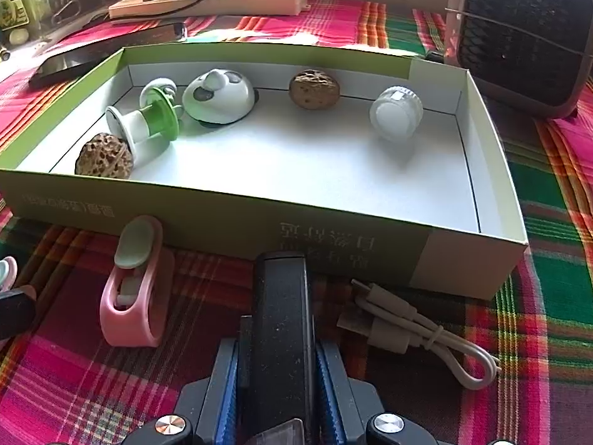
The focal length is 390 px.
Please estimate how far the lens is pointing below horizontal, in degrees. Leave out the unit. 46
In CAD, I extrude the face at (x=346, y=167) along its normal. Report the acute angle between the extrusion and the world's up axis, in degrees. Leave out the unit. 2
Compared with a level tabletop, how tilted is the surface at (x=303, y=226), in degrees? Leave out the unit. 88
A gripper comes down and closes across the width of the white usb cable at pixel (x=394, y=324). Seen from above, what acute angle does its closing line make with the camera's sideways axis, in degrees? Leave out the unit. 67
